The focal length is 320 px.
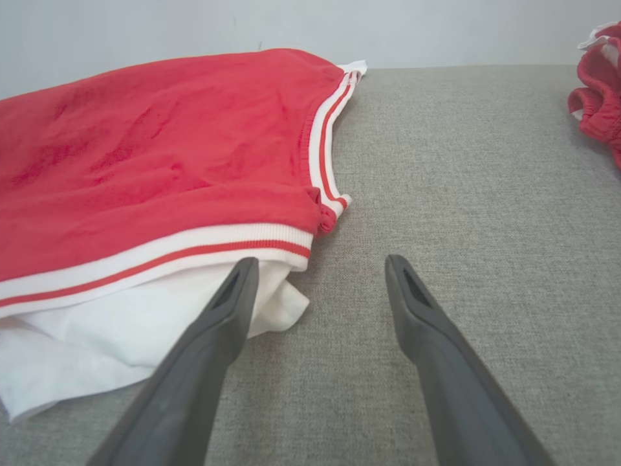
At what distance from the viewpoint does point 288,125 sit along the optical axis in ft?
0.762

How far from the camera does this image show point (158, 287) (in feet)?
0.433

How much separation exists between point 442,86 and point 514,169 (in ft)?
0.454

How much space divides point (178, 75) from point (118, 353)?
22.9 centimetres

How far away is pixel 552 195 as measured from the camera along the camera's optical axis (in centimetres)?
16.7

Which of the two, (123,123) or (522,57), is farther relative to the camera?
(522,57)

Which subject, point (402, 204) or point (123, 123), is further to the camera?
point (123, 123)

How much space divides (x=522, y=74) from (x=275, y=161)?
271 mm

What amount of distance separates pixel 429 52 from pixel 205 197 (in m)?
0.502

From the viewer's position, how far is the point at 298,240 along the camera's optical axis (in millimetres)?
130

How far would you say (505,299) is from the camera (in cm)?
12.9

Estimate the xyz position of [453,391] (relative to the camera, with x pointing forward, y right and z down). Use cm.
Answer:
(6.2, 3.0, 3.4)

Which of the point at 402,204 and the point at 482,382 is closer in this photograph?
the point at 482,382

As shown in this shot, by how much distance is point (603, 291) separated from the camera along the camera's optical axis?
12.5 centimetres

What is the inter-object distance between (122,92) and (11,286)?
17.1 centimetres

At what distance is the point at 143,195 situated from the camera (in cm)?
18.4

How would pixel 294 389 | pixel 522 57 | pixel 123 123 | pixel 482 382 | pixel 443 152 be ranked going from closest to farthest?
pixel 482 382 < pixel 294 389 < pixel 443 152 < pixel 123 123 < pixel 522 57

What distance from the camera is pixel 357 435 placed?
10.2 centimetres

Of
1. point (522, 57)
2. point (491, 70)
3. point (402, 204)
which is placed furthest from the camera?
point (522, 57)

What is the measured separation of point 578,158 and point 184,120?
272 mm

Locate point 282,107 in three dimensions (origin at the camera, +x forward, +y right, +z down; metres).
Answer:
(0.247, -0.020, -0.093)

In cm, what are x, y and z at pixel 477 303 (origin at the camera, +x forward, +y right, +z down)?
(12.9, 7.2, 3.0)

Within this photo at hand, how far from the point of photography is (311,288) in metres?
0.143
